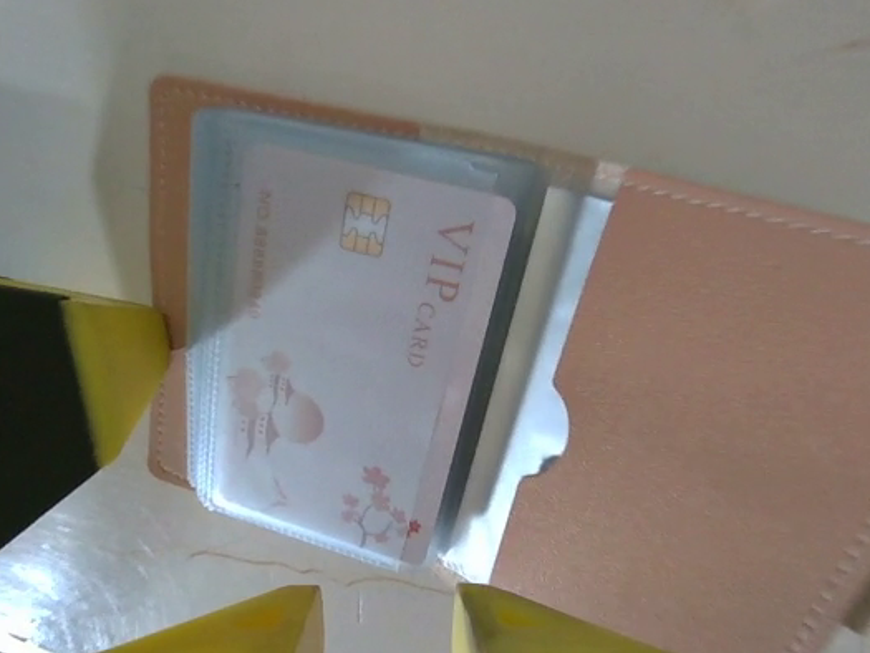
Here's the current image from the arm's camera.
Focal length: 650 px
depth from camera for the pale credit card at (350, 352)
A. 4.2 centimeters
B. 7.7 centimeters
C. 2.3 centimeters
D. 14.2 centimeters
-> D
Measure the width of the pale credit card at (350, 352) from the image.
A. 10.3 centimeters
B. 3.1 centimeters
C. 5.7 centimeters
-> C
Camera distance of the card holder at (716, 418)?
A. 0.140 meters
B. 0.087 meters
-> A
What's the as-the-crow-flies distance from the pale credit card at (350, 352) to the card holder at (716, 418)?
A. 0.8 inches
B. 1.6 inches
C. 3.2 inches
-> C
